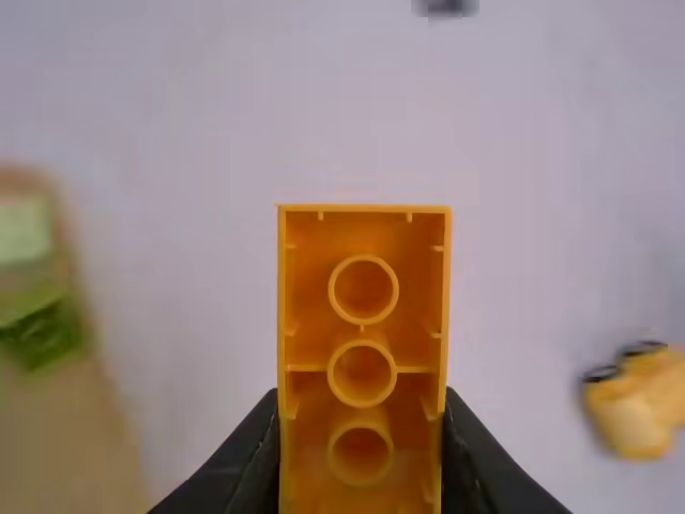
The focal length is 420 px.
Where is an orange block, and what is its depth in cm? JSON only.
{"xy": [364, 246], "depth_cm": 9.0}
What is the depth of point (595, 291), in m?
0.353
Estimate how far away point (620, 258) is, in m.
0.376
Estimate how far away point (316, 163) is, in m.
0.307
